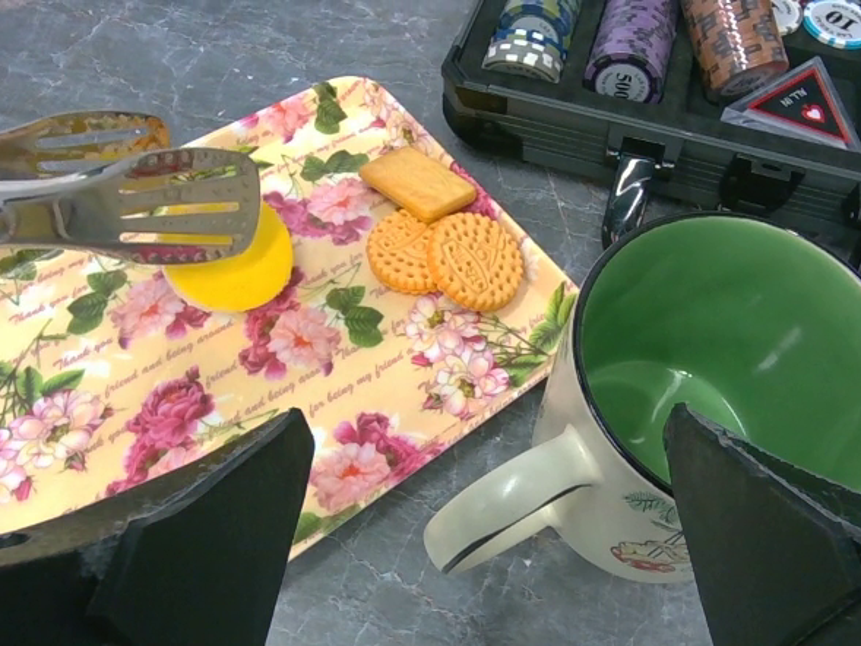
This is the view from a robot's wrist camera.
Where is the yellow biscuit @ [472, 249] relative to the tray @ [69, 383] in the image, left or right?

Right

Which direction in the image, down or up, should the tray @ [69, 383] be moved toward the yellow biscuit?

Up

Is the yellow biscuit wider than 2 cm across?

Yes

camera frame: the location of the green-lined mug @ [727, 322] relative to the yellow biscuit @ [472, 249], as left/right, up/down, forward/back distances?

9.9 cm to the right / 3.7 cm down / 5.3 cm back

